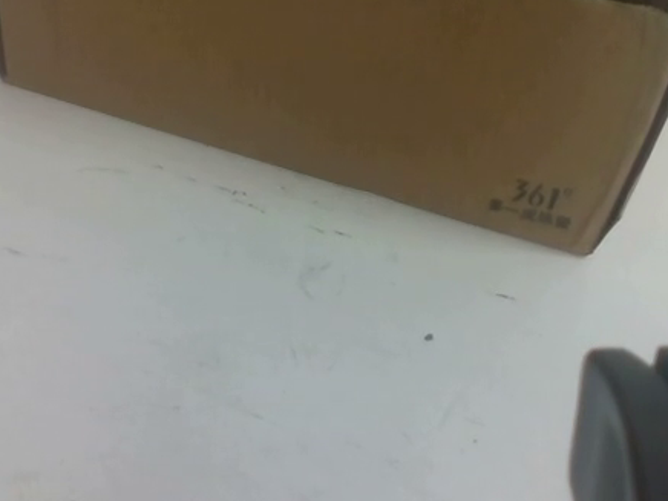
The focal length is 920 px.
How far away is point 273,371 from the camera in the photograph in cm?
36.2

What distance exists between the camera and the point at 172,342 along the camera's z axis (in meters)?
0.366

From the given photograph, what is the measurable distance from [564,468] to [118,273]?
0.196 metres

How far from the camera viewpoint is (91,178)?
0.436m

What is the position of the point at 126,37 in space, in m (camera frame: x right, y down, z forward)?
(-0.101, -0.104, 0.444)

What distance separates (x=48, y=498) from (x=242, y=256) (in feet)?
0.467

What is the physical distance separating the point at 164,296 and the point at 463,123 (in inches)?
6.02

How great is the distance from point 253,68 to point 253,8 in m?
0.031

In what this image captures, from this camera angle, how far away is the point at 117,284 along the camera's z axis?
385mm

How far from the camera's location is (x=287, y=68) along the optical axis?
426 millimetres

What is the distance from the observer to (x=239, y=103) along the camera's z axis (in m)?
0.448

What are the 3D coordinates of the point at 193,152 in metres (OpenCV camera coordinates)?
(-0.071, -0.050, 0.463)

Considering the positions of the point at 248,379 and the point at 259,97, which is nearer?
the point at 248,379

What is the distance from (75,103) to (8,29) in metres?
0.049

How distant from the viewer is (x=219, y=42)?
428 mm

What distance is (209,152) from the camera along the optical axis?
1.527ft

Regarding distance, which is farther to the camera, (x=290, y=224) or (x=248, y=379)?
(x=290, y=224)

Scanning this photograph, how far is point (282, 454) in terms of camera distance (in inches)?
13.14

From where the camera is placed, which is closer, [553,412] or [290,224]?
[553,412]

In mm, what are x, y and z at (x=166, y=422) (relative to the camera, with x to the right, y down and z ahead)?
(-62, 63, 336)

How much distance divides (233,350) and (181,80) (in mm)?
153
